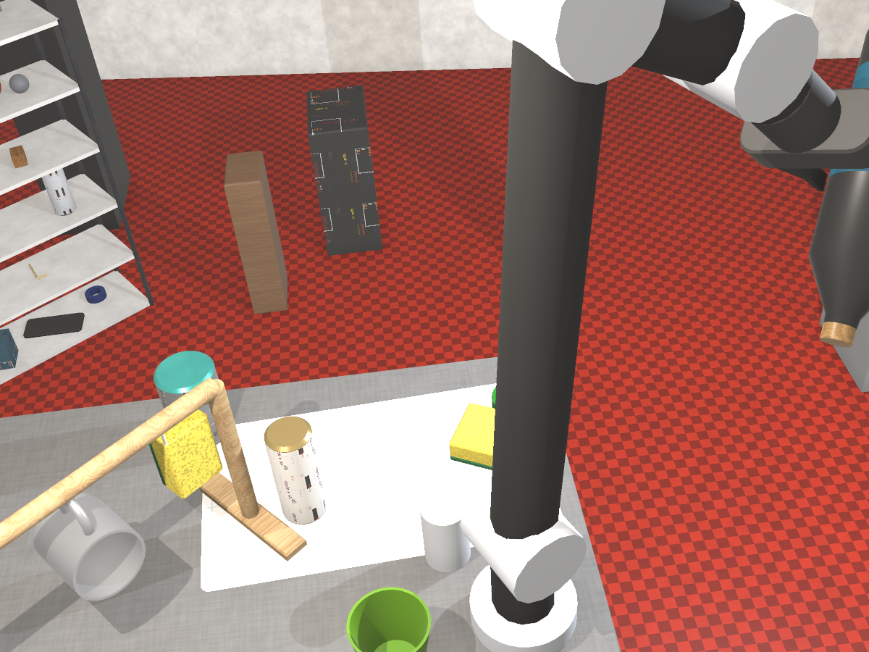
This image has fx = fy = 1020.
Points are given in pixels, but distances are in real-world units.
The vector from the point at (x=345, y=404) to the point at (x=727, y=53) has a length of seventy-four centimetres.
Seen from the camera, the mug near (x=79, y=535) lies at a depth of ninety-eight centimetres.
Checking the cylinder near (x=444, y=529) against the point at (x=515, y=230), the farther from the camera turns out to be the cylinder near (x=444, y=529).
The actual distance between the mug near (x=79, y=535) and the can near (x=296, y=469) is close to twenty-four centimetres.
The range from the camera to the sponge near (x=187, y=455) is one hundred seven centimetres.
Between the can near (x=296, y=469) and the point at (x=689, y=94), the one closer to the camera is the can near (x=296, y=469).
Between the point at (x=727, y=53) and the point at (x=168, y=380), the one more in the foreground is the point at (x=727, y=53).
